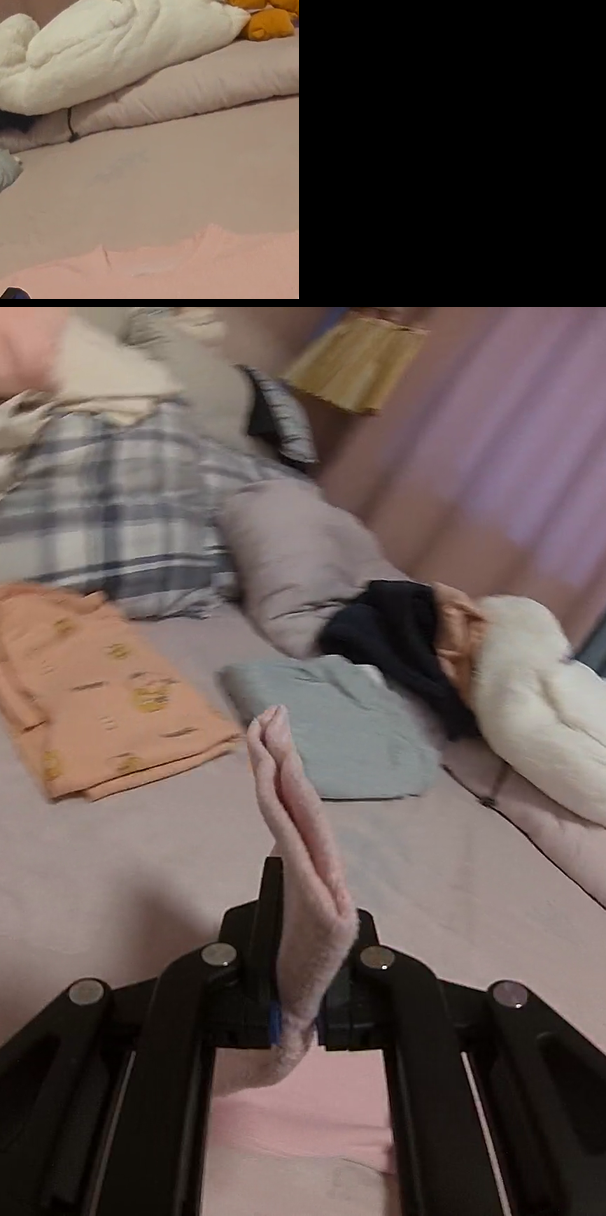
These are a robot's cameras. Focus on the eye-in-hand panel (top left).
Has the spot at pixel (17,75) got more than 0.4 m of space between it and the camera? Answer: Yes
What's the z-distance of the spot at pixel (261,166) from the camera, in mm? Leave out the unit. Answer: 408
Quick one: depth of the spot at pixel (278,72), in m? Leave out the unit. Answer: 0.52
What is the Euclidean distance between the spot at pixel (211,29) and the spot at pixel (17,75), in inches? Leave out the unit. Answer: 15
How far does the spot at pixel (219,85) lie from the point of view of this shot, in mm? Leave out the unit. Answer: 557
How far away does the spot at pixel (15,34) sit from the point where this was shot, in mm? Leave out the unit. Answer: 600
